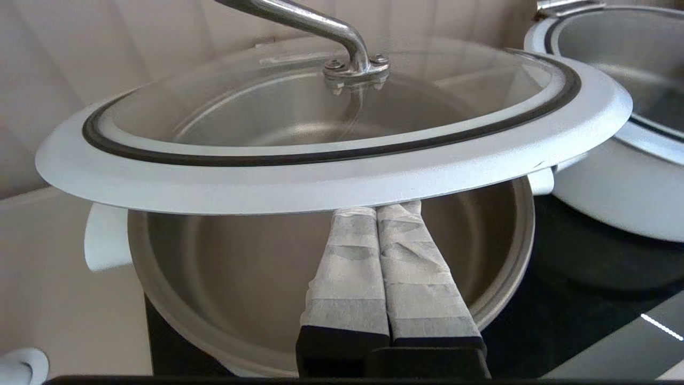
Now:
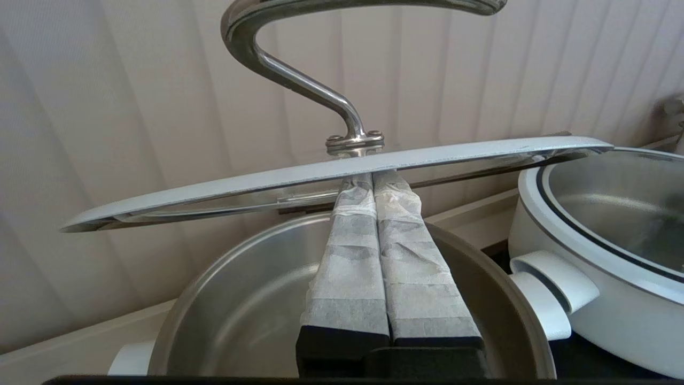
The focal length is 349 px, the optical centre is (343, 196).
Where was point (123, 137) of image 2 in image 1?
out of view
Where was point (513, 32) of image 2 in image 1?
out of view
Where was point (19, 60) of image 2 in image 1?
out of view
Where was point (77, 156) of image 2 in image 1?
out of view
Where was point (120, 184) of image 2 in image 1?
[70, 21]
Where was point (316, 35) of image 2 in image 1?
out of view
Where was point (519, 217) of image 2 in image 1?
[520, 80]
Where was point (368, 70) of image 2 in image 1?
out of view
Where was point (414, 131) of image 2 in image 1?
out of view
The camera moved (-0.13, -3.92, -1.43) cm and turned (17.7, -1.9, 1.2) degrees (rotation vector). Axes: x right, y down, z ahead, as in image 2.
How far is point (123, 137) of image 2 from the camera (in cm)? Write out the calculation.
Match in image 1: out of view, so can't triangulate
Depth by eye ~ 36.2 cm
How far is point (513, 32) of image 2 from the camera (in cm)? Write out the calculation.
Match in image 1: out of view, so can't triangulate
Depth by eye ~ 48.3 cm
